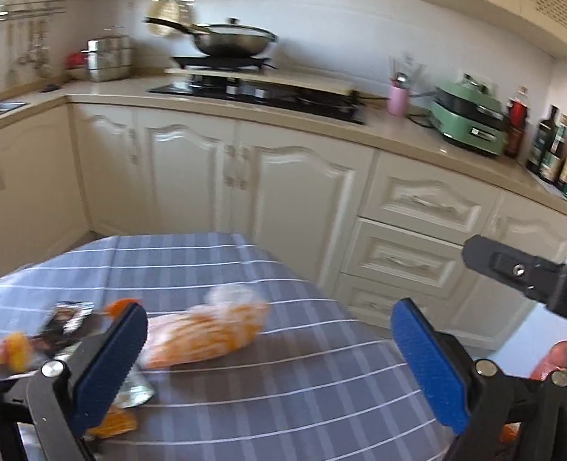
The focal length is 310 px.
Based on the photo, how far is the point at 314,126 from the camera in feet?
2.578

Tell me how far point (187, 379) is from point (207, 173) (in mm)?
801

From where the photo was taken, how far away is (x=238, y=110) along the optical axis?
821 millimetres

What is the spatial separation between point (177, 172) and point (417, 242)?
0.821 metres

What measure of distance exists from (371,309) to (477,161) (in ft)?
2.091

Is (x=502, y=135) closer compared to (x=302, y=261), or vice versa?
(x=502, y=135)

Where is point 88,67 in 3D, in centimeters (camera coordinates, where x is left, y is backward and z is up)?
(96.9, -114.0, 81.2)

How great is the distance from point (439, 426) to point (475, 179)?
2.316ft

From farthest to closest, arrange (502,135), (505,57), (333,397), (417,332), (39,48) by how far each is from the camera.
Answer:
1. (39,48)
2. (505,57)
3. (502,135)
4. (333,397)
5. (417,332)

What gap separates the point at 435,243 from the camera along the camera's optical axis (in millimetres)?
863

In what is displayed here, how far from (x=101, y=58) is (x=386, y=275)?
1.577 m

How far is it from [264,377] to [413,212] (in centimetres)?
71.6

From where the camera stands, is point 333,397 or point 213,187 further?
point 213,187

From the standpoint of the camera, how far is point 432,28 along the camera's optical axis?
3.102ft

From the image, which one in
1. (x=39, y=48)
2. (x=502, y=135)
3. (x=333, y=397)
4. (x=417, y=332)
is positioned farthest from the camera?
(x=39, y=48)

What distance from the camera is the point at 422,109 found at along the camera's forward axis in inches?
44.57

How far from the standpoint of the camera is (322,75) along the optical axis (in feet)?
3.956

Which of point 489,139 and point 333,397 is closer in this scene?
point 333,397

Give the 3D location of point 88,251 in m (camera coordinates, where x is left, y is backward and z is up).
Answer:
(0.276, -0.371, -0.032)

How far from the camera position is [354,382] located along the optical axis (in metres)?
0.273

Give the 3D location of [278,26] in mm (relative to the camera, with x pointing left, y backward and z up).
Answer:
(12, -1127, 897)

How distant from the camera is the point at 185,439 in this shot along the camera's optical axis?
0.674ft

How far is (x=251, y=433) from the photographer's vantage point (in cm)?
22.1
